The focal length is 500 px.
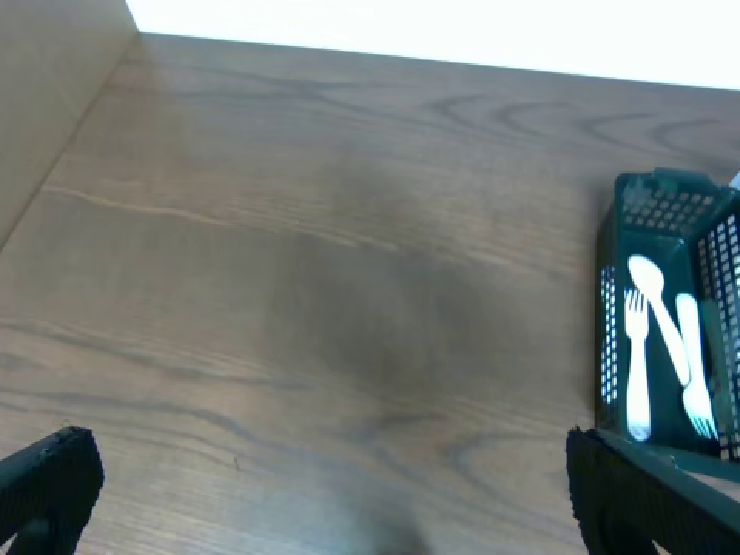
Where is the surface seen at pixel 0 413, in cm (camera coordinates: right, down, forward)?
(-40.2, 14.9, 50.6)

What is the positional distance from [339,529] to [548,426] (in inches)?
8.92

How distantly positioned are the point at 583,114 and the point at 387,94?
271mm

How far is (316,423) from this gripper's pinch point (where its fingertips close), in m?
0.431

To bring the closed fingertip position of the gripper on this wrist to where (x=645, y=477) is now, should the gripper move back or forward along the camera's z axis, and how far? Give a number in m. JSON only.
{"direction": "back", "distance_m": 0.018}

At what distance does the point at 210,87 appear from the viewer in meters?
0.744

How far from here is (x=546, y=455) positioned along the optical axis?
497mm

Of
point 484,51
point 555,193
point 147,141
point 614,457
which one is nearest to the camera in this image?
point 614,457

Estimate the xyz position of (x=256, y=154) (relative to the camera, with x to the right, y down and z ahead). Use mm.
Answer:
(-157, -169, 678)

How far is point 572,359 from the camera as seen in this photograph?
54.4 cm

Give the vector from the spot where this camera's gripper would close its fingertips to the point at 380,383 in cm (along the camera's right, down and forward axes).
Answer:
(1.8, 7.7, 43.5)

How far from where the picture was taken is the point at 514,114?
0.711 meters

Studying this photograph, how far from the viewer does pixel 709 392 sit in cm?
51.7

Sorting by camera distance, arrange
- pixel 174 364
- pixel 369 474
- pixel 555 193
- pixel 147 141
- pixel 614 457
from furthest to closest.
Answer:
pixel 147 141, pixel 555 193, pixel 174 364, pixel 369 474, pixel 614 457

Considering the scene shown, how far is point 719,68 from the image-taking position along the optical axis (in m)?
0.714

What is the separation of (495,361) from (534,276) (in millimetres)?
116

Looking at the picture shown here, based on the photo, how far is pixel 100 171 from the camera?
26.21 inches

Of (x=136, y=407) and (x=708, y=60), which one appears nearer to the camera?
(x=136, y=407)

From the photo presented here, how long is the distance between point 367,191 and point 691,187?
353 millimetres

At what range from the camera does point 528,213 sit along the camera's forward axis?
0.633 metres

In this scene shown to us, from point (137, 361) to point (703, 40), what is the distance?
811mm

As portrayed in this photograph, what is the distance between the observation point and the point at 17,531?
0.068 meters

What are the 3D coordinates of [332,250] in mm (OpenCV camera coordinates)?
(-47, -33, 606)

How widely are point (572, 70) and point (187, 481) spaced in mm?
741

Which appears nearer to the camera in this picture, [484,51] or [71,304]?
[71,304]

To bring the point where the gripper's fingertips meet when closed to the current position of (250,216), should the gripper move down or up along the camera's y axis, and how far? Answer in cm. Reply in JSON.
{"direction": "up", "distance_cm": 11.2}
